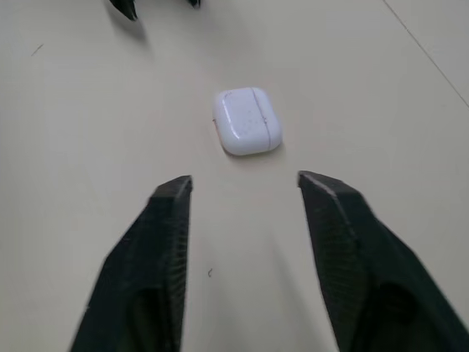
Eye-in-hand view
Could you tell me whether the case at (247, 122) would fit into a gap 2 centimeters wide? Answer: no
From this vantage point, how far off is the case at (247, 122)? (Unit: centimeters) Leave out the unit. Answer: 23
